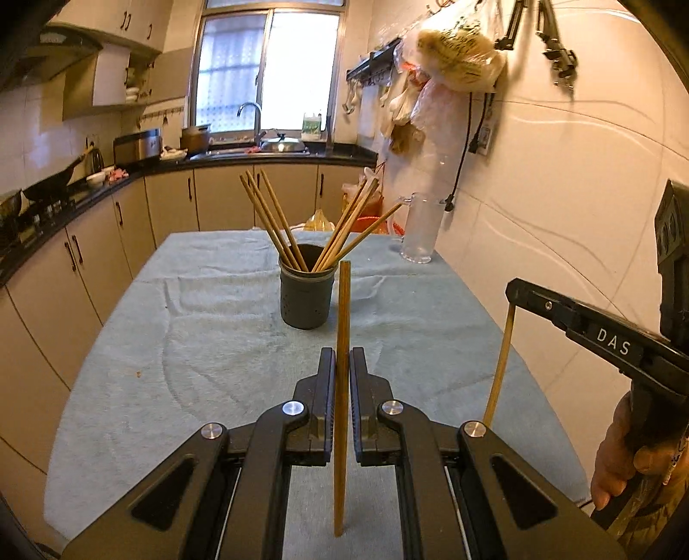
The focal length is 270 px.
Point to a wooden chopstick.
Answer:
(342, 328)

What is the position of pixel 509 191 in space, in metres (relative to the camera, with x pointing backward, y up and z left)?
(-0.516, 0.232, -0.403)

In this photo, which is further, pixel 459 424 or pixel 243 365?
pixel 243 365

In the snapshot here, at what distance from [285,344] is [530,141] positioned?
2.130 ft

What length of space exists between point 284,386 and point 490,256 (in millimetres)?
590

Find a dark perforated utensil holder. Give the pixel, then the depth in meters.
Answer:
(307,297), 0.348 meters

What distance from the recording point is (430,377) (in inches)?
13.02

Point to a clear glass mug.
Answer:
(417, 233)

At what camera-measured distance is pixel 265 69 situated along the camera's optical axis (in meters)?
1.42

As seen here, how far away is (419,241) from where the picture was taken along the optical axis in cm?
58.0

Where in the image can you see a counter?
(45, 228)

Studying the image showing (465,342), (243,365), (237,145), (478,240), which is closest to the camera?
(243,365)

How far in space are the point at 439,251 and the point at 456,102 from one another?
503 mm

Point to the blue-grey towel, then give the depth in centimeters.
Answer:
(207, 345), 32.7 centimeters

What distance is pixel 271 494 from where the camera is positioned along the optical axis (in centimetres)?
4.1

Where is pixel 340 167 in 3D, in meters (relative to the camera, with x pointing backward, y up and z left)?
(-1.404, 0.683, 0.010)

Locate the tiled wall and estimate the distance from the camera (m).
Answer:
[560, 194], 0.371 m

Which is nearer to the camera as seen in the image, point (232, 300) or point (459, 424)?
point (459, 424)

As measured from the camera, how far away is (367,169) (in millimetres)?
1224

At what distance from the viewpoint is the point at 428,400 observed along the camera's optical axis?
0.981ft

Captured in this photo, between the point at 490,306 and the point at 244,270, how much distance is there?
0.60 metres

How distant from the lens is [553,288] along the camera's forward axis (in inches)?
16.37

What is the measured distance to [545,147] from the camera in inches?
14.89
